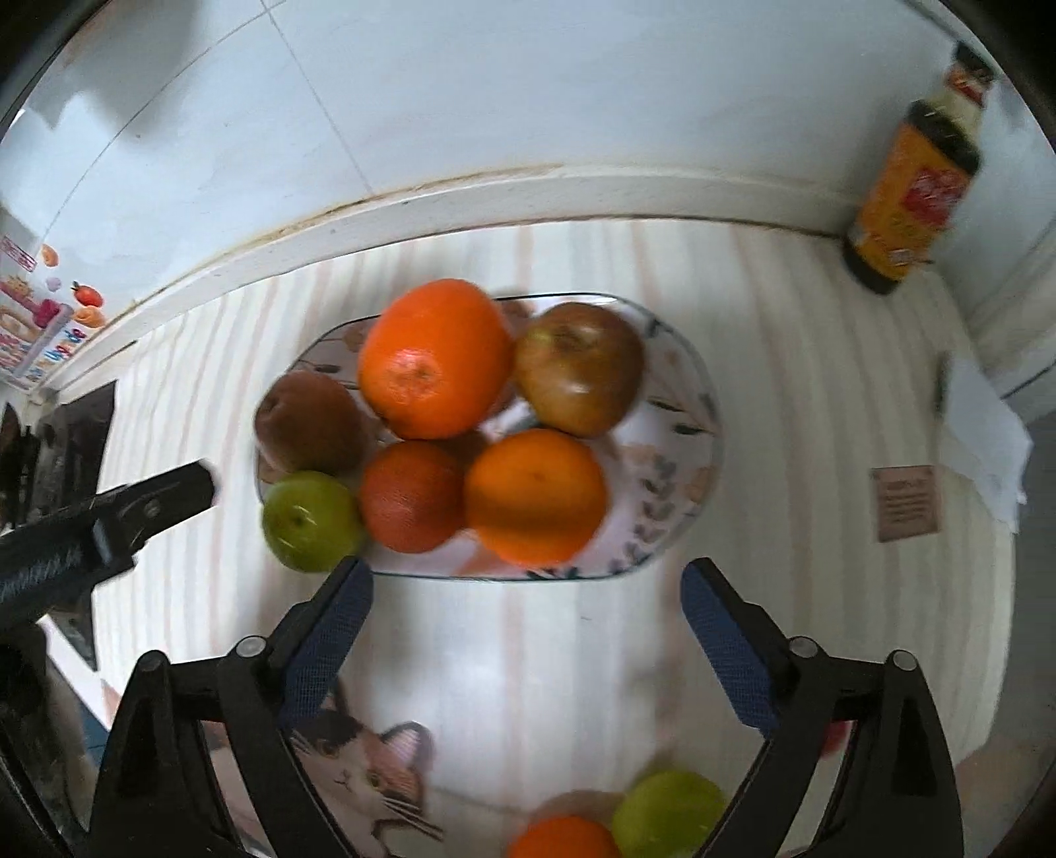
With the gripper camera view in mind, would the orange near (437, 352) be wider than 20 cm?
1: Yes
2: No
2
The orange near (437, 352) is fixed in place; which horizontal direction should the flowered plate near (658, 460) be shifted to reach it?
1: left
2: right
1
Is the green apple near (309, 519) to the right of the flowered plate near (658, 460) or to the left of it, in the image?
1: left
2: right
1
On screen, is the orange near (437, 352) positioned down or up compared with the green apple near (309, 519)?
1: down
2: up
2
